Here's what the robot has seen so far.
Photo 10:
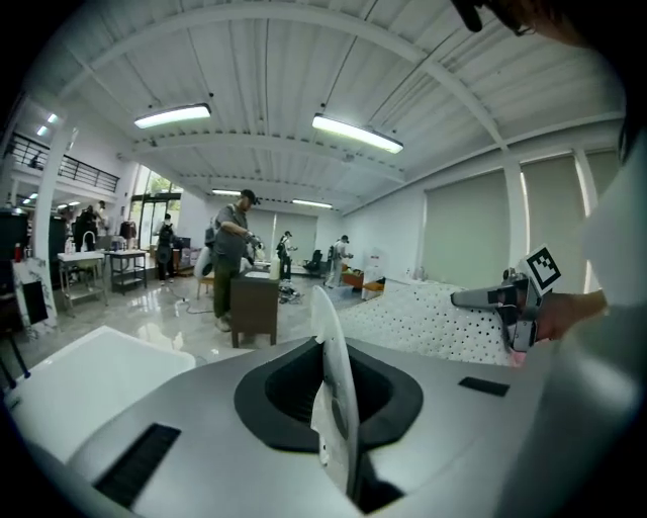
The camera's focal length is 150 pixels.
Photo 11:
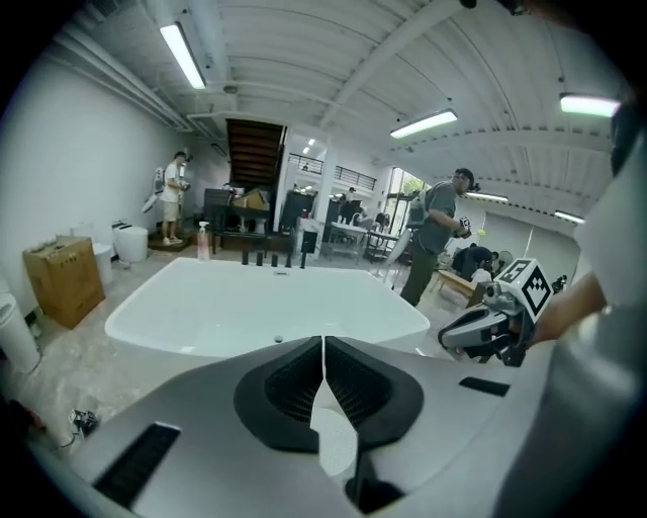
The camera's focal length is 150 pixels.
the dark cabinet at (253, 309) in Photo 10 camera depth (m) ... 1.44
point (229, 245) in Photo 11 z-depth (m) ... 2.87
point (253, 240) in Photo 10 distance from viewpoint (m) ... 1.64
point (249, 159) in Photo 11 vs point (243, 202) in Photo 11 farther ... point (249, 159) in Photo 11
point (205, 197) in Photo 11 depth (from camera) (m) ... 2.57
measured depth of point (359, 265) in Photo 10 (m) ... 4.71
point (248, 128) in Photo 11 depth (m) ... 2.72
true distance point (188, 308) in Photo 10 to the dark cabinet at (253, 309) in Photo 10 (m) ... 1.70
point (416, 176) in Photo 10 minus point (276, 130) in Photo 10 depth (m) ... 0.53
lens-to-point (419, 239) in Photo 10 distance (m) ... 2.67
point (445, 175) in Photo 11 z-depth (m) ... 3.43
